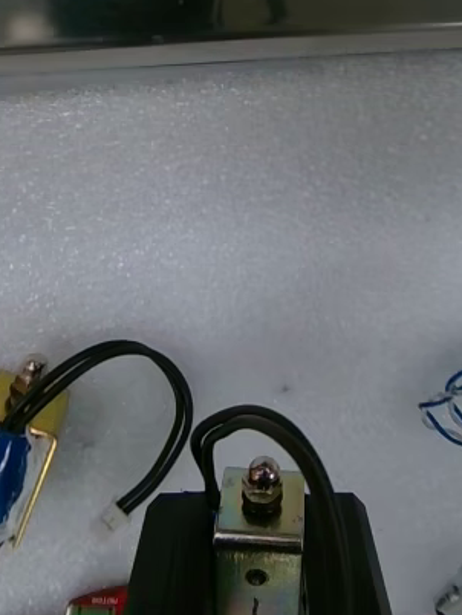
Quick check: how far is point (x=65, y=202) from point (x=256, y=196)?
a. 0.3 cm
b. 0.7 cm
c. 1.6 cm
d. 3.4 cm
d. 3.4 cm
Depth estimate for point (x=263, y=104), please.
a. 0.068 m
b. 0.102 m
b. 0.102 m
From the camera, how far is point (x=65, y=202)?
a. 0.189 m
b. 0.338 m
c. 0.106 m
c. 0.106 m
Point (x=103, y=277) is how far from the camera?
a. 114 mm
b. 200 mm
a. 114 mm
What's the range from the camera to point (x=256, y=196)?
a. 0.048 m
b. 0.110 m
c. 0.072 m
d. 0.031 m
b. 0.110 m
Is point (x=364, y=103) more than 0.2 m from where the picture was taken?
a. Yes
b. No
b. No
